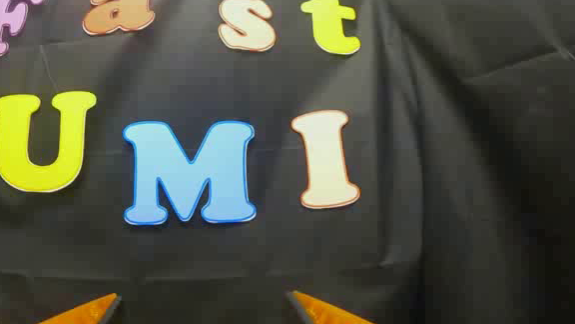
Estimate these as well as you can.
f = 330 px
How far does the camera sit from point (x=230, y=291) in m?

Around 0.767 m

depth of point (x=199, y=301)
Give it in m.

Around 0.740 m

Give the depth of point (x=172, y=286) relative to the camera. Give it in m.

Around 0.727 m

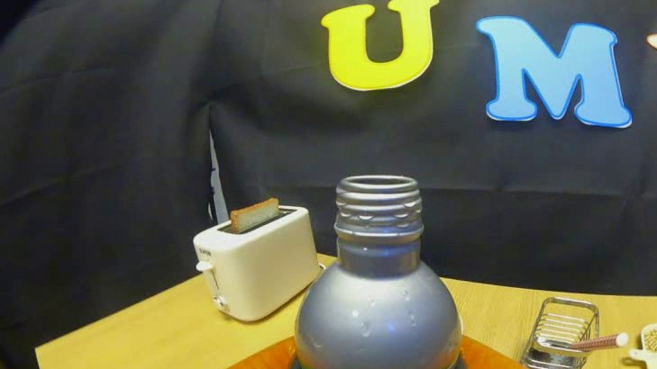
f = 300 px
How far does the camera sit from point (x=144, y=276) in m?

Around 0.852 m

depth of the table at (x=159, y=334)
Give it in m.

Around 0.397 m

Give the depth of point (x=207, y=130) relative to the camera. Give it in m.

Around 1.070 m

